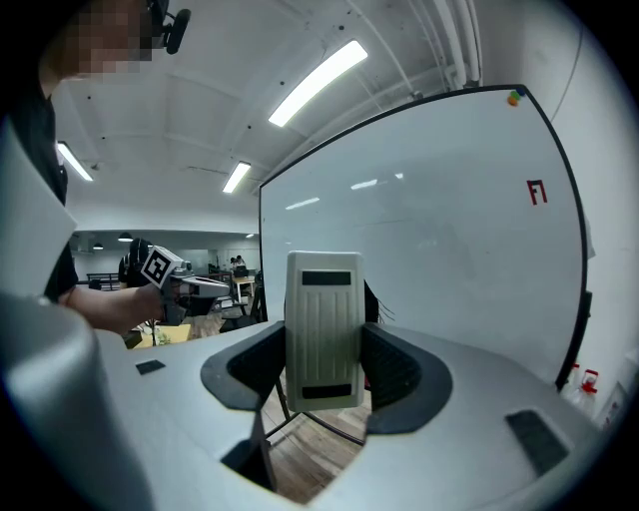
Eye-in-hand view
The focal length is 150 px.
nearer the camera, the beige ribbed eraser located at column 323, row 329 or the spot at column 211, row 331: The beige ribbed eraser located at column 323, row 329
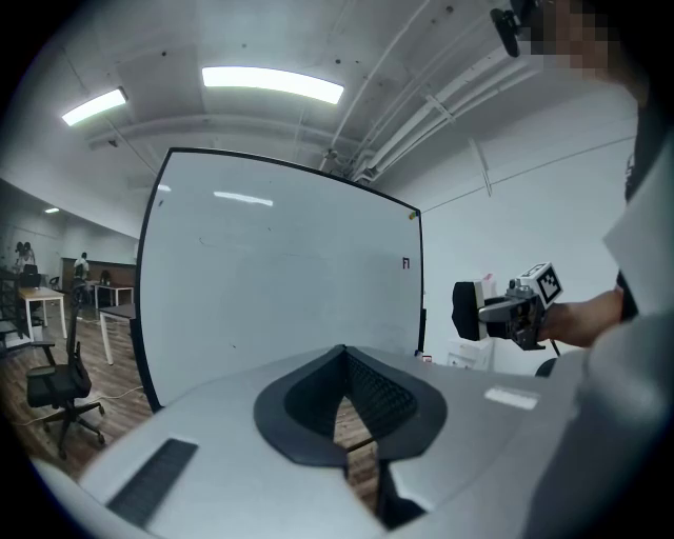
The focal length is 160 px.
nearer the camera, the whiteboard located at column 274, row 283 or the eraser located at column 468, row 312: The eraser
